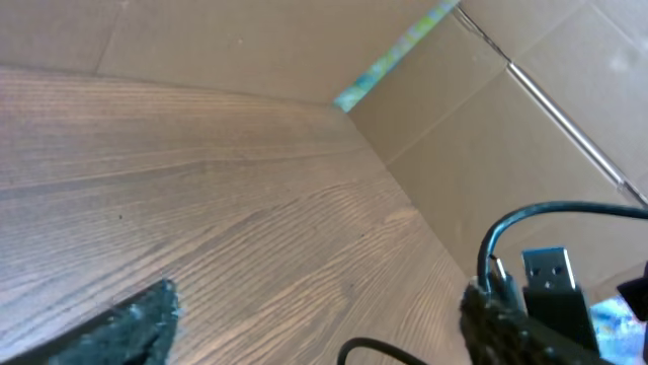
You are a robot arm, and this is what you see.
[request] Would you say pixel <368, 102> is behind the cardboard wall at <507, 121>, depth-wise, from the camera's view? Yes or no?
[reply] Yes.
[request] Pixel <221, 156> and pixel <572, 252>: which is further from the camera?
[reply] pixel <572, 252>
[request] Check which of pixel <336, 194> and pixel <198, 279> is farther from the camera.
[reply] pixel <336, 194>
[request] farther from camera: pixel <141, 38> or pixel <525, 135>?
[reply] pixel <525, 135>
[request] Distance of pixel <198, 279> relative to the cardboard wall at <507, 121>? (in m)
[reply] 0.821
